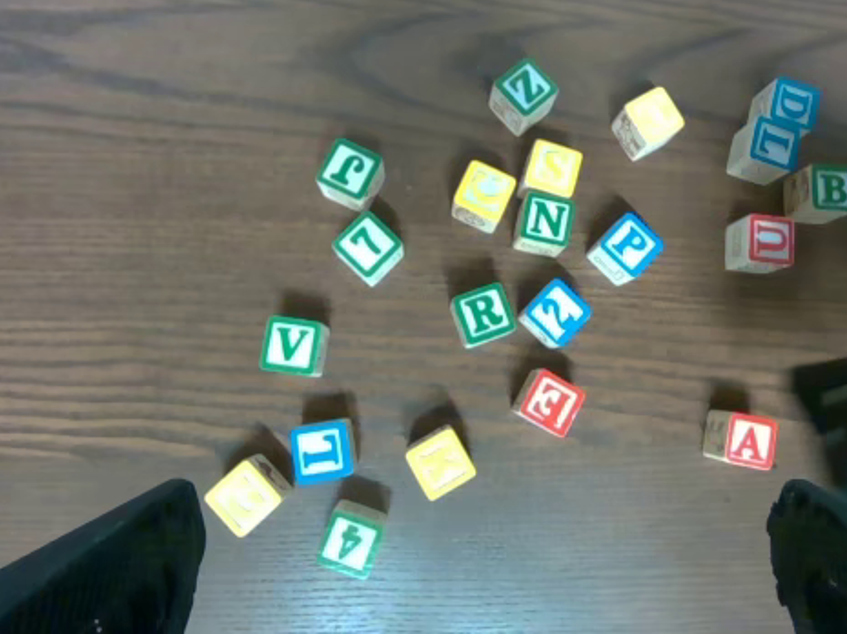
Suppose a light puff of air blows the yellow cube seen at [438, 460] slightly toward the camera's left. Do the yellow cube seen at [438, 460] and the yellow-faced cube seen at [252, 489] end up closer together or further apart? Answer: closer together
To shift a zoomed-in viewing window from the yellow-faced cube seen at [252, 489] over to the yellow cube seen at [438, 460], would the window move right or left? Answer: right
